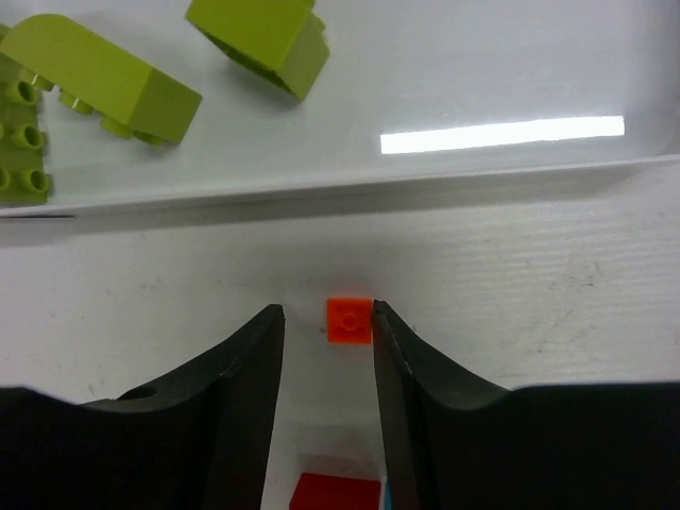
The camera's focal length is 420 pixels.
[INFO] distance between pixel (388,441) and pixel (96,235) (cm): 13.8
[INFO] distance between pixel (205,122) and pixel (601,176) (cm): 13.7
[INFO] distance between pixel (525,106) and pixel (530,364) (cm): 8.8
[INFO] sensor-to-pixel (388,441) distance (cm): 10.0
